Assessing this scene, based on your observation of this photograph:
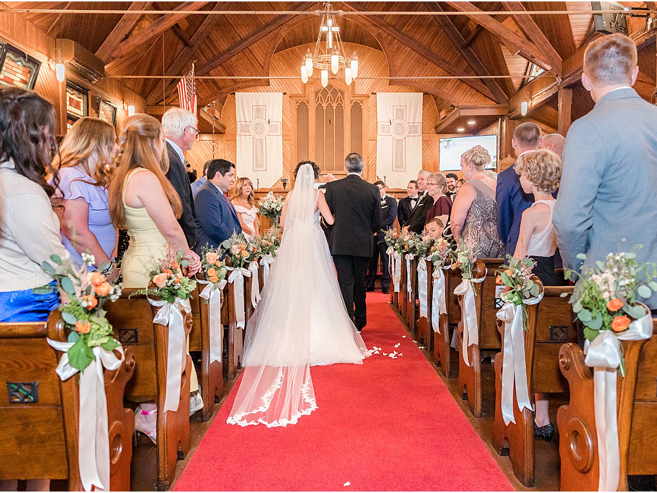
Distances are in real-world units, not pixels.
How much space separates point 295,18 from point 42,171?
38.5 feet

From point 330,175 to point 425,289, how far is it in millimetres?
1726

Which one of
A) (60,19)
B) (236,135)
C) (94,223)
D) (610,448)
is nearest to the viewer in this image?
(610,448)

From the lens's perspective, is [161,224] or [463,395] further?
[463,395]

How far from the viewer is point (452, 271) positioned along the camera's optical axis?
4240mm

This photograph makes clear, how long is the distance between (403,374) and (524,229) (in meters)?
1.85

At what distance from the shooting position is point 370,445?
2.94 metres

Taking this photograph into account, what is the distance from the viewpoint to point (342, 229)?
18.8 feet

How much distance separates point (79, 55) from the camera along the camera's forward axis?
29.4ft

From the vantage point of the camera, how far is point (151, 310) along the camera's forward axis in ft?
8.38

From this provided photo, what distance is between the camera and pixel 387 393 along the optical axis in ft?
12.6

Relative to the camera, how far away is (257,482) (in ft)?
8.31

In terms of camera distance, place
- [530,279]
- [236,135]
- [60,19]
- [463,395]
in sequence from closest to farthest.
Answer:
1. [530,279]
2. [463,395]
3. [60,19]
4. [236,135]

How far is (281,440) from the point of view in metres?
3.02

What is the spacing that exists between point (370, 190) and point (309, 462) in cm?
360

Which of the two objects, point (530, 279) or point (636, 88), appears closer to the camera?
point (530, 279)

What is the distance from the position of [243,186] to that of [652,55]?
6289 millimetres

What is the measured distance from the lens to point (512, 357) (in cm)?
265

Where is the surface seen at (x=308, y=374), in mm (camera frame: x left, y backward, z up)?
(155, -4079, -978)

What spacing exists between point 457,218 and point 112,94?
8.99 metres

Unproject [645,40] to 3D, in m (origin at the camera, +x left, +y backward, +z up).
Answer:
(-4.26, -7.08, 2.77)

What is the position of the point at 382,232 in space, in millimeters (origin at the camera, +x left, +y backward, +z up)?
(-946, -9333, 238)

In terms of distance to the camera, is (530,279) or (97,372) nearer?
(97,372)
